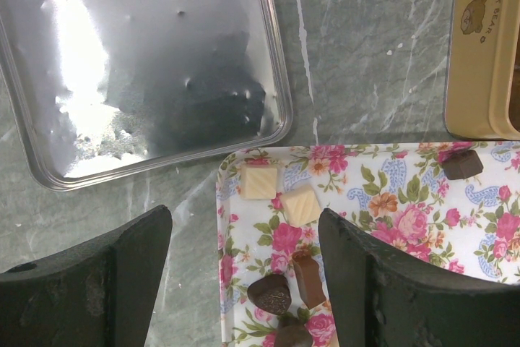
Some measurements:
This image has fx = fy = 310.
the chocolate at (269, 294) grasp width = 3 cm
